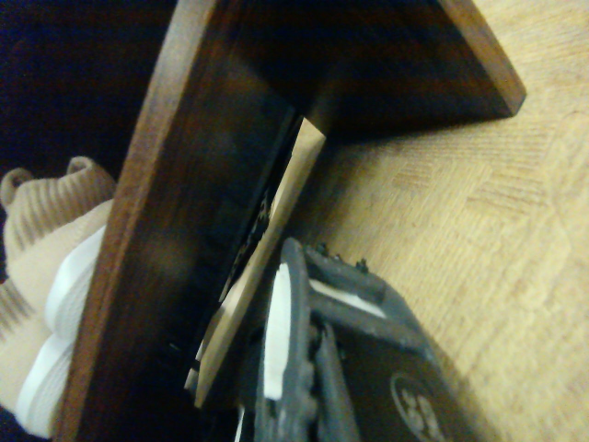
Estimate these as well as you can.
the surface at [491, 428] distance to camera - 2.6 inches
